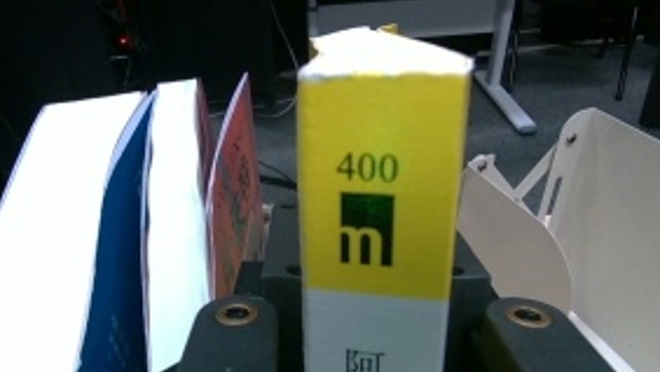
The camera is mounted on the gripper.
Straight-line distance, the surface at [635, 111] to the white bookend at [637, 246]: 186.4 centimeters.
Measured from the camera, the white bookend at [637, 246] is 35.4 centimeters away.
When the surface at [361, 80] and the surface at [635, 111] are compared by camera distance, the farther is the surface at [635, 111].
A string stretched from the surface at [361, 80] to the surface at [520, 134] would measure 193.5 centimeters.
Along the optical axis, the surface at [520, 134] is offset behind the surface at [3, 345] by 173.7 centimeters.
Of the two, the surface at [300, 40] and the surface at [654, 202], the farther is the surface at [300, 40].
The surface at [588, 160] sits 37.3 centimeters from the camera.
